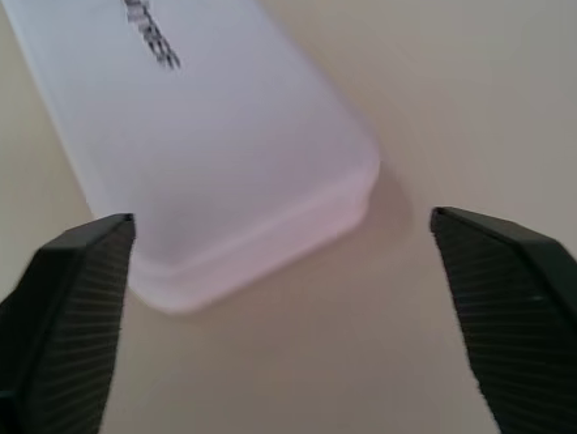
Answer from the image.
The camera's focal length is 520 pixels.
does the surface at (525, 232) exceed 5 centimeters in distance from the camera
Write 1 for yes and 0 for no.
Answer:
1
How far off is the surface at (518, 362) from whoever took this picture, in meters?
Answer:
0.08 meters
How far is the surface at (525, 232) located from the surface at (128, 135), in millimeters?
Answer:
94 millimeters
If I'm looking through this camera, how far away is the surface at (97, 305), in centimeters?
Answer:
8 centimeters
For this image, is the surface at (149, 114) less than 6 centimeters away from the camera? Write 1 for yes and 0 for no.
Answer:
0
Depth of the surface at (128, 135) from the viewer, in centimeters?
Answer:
13 centimeters
